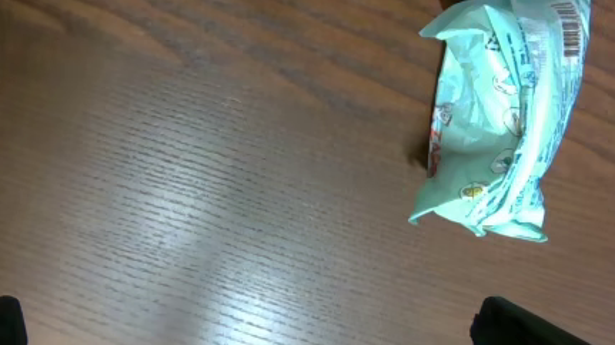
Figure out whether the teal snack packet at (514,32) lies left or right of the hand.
Right, judging by the image.
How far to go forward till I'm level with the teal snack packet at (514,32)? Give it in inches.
4.5 in more.
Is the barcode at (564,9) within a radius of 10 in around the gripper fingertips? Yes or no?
Yes
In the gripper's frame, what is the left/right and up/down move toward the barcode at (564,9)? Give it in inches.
Move the gripper 5.2 in to the right and 1.8 in up.
